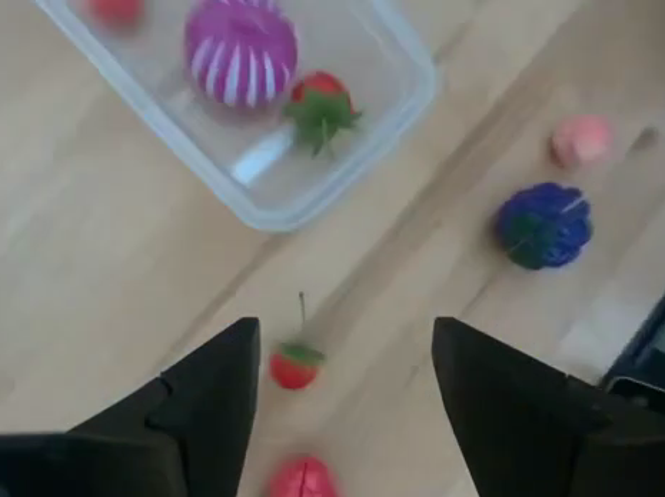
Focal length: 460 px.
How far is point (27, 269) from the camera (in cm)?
22.9
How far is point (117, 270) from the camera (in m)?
0.239
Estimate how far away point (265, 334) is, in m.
0.257
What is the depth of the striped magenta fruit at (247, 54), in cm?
22.0
